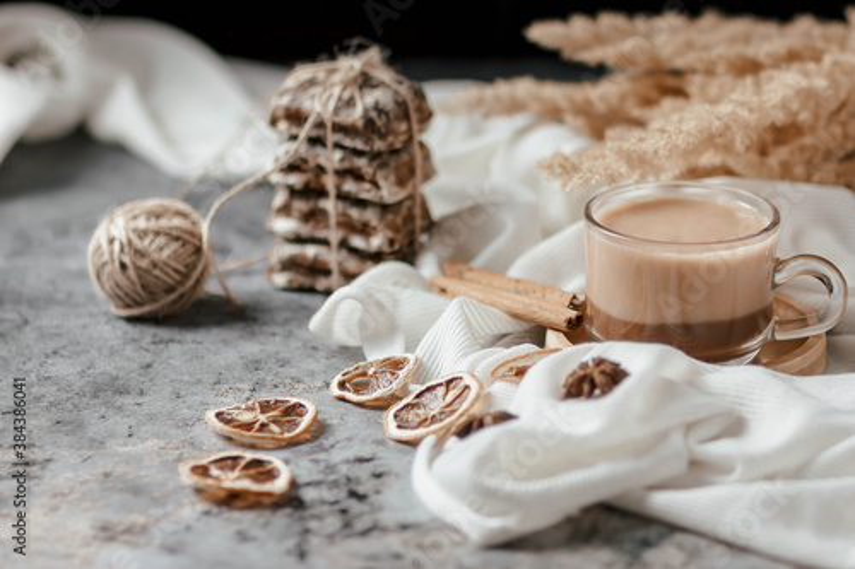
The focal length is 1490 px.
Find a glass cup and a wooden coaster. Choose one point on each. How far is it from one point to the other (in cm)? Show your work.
Glass cup: at (695, 270), depth ≈ 63.0 cm
Wooden coaster: at (768, 356), depth ≈ 66.4 cm
Gap across the image ≈ 5.4 cm
Depth gap = 66.4 - 63.0 = 3.4 cm
Distance = sqrt(gap across the image^2 + depth gap^2) = sqrt(5.4^2 + 3.4^2) = 6.4 cm
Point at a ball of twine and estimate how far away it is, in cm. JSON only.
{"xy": [151, 258], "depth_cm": 71.1}
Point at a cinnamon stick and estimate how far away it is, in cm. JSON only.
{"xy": [510, 303], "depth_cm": 69.5}
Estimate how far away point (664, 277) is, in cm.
63.5
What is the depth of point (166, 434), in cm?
63.3
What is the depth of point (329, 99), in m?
0.722
